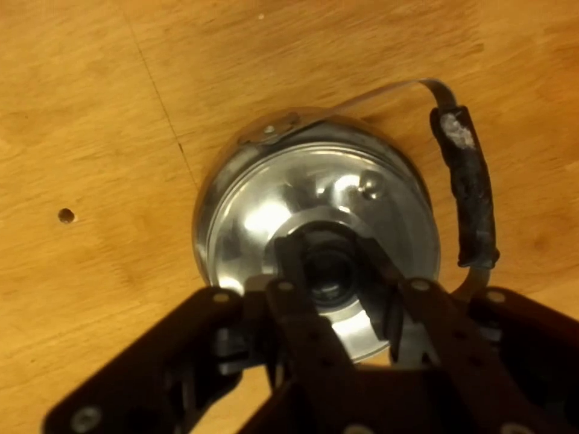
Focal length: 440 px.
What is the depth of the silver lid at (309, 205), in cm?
18.4
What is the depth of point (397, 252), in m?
0.184
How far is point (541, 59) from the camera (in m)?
0.232
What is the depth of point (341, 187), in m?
0.178
